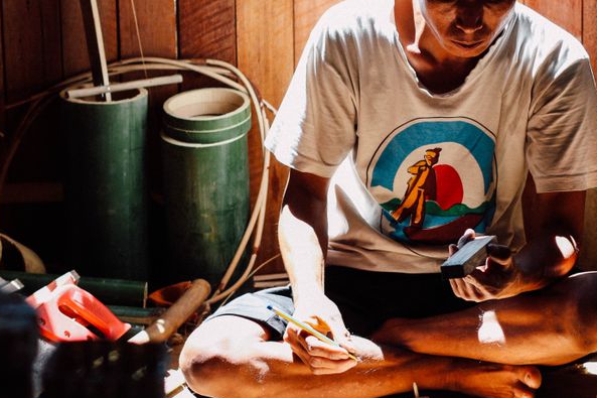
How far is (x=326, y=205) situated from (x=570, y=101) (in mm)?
757

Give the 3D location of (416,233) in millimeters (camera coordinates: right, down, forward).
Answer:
(339, 99, 3741)

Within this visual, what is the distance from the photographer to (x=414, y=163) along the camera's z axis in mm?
3692

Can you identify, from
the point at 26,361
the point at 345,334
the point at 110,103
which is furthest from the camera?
the point at 110,103

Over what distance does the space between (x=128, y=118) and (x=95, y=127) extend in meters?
0.12

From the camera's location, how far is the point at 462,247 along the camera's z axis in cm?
324

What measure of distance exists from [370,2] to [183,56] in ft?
4.15

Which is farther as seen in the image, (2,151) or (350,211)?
(2,151)

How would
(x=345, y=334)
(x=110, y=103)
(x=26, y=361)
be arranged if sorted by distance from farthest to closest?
1. (x=110, y=103)
2. (x=345, y=334)
3. (x=26, y=361)

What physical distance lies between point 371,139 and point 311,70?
0.26 meters

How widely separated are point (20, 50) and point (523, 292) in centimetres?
215

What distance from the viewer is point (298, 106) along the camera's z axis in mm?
3680

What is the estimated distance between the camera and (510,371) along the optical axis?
367 cm

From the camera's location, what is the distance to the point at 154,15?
4765 mm

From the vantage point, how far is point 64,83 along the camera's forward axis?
15.6 ft

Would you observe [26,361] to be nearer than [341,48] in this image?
Yes

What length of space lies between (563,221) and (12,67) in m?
2.19

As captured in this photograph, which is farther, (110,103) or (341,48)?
(110,103)

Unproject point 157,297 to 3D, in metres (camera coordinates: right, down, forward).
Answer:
(-0.49, 0.34, 4.61)

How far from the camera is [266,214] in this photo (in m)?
4.92

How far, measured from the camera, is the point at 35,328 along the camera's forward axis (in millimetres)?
1491

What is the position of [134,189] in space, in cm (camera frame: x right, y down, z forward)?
(-57, -3, 463)

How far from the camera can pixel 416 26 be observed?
12.0 feet
